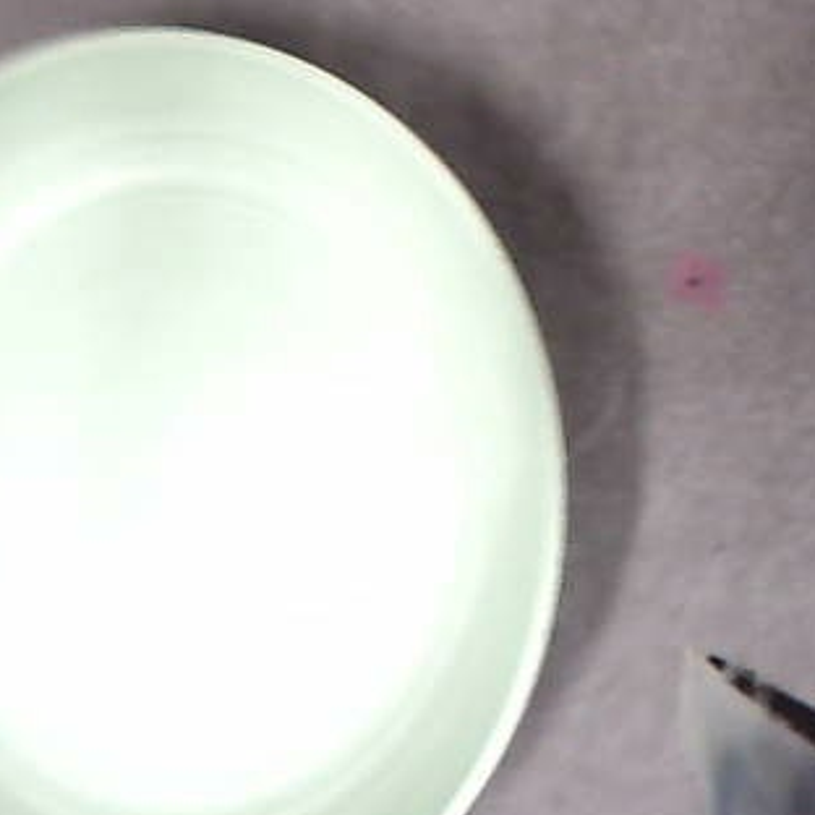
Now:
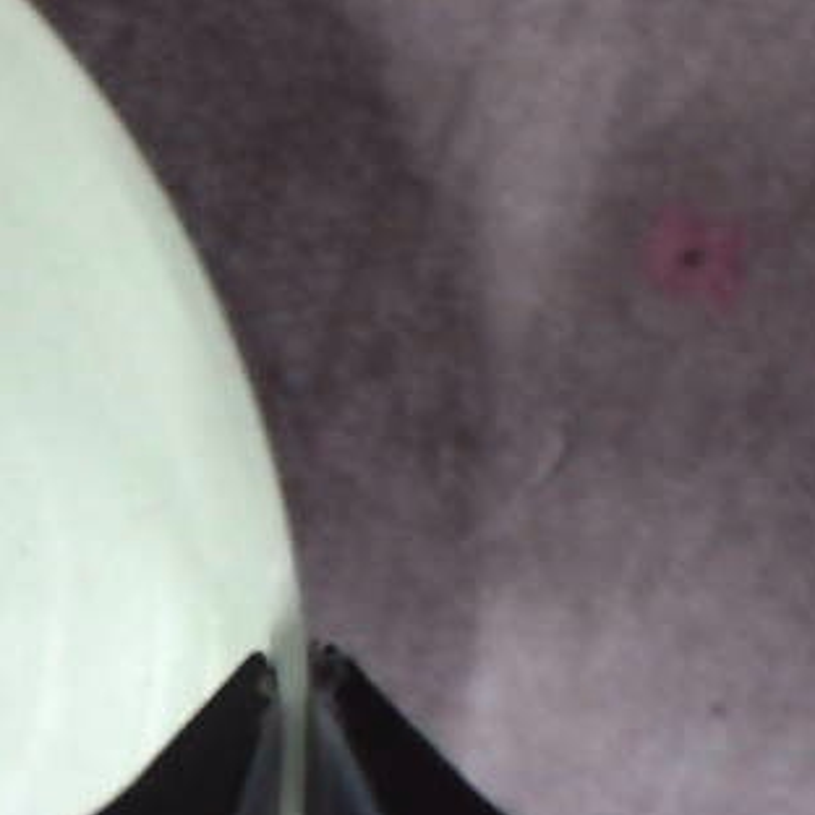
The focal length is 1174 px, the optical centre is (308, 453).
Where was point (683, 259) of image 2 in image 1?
[688, 283]
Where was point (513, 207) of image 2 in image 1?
[592, 257]
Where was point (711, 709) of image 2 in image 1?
[717, 548]
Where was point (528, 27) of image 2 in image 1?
[599, 163]
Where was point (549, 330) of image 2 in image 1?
[614, 324]
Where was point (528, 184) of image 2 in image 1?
[601, 244]
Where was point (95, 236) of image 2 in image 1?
[351, 280]
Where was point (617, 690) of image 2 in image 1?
[660, 541]
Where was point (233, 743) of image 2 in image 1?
on the gripper
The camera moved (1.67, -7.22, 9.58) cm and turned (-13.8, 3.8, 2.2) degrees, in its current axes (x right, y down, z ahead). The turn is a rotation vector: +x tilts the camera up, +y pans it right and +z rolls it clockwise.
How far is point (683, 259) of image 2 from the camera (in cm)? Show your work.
Same point in image 1: (688, 283)
Lens distortion: small
Without the rotation = (688, 283) rotated by (13.8, -3.8, -2.2) degrees = (613, -30)
Parallax in y = -30 - 259 = -289 px
Pixels from centre = -30 - 453 = -483 px
Depth = (focal length * move down - pixels from centre * move ahead) / parallax = (1174 * (-7.22) - (-483) * 9.58) / (-289) = (-8476.28 - (-4627.14)) / (-289) = -3849.14 / (-289) = 13.3 cm
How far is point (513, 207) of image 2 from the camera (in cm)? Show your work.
Same point in image 1: (592, 257)
Lens distortion: small
Without the rotation = (592, 257) rotated by (13.8, -3.8, -2.2) degrees = (514, -57)
Parallax in y = -57 - 207 = -264 px
Pixels from centre = -57 - 453 = -510 px
Depth = (focal length * move down - pixels from centre * move ahead) / parallax = (1174 * (-7.22) - (-510) * 9.58) / (-264) = (-8476.28 - (-4885.8)) / (-264) = -3590.48 / (-264) = 13.6 cm
